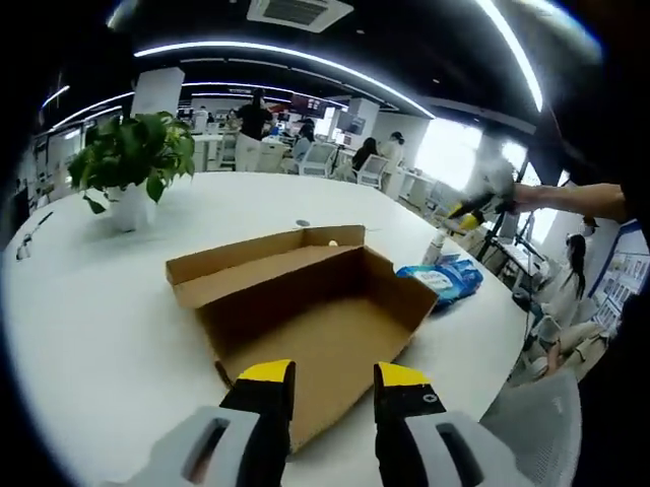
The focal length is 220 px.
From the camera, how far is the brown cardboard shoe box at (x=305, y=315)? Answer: The depth is 31 centimeters.
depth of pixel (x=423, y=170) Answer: I'd say 429 centimeters.
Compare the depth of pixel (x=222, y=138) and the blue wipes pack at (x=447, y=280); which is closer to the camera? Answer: The blue wipes pack at (x=447, y=280) is nearer.
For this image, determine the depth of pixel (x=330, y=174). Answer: About 322 centimeters from the camera.
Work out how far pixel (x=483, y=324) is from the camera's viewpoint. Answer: The depth is 41 centimeters.
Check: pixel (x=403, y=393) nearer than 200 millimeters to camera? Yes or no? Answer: Yes.
